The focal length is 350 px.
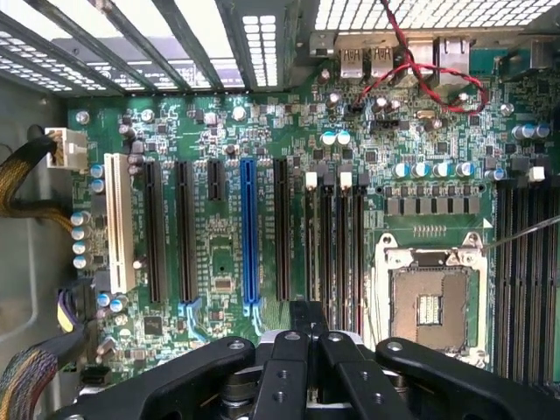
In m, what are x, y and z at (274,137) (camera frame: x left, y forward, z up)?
(0.003, 0.220, 0.048)

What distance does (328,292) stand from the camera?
22.3 cm

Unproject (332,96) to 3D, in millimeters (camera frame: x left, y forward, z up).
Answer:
(-32, 207, 70)

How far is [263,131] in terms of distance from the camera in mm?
219

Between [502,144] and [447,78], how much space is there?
0.067 m

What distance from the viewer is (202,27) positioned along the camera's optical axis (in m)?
0.134

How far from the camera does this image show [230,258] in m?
0.225

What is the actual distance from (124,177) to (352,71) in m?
0.151

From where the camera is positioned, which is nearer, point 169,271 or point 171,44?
point 171,44

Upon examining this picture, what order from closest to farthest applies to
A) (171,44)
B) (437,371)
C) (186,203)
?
1. (437,371)
2. (171,44)
3. (186,203)

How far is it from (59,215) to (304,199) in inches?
6.04

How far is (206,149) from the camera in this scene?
22.0cm

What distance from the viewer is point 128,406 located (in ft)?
0.243

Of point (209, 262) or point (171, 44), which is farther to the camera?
point (209, 262)

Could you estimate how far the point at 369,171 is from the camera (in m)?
0.220

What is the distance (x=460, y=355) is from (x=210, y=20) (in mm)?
242

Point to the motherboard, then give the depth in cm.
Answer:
[219,157], 22.1 cm

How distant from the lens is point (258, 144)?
0.722ft
